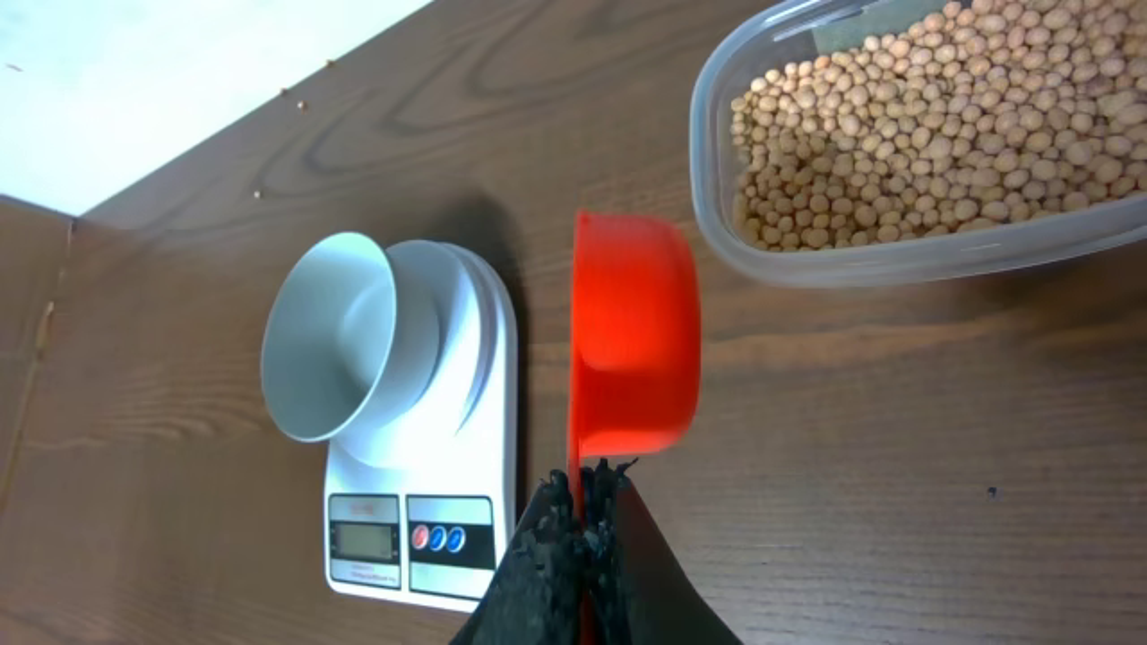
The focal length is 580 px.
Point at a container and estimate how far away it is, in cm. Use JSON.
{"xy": [873, 267], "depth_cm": 19.2}
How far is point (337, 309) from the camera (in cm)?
37.7
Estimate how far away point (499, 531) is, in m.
0.309
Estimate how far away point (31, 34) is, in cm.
52.5
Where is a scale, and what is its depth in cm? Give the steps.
Location: (420, 516)
Endpoints: (408, 603), (448, 243)
Apparent span = √((448 − 408)² + (603 − 243)²) = 362 px
True span ≈ 21.3 cm
Depth = focal length × true span / apparent span = 580 × 21.3 / 362 = 34.1 cm
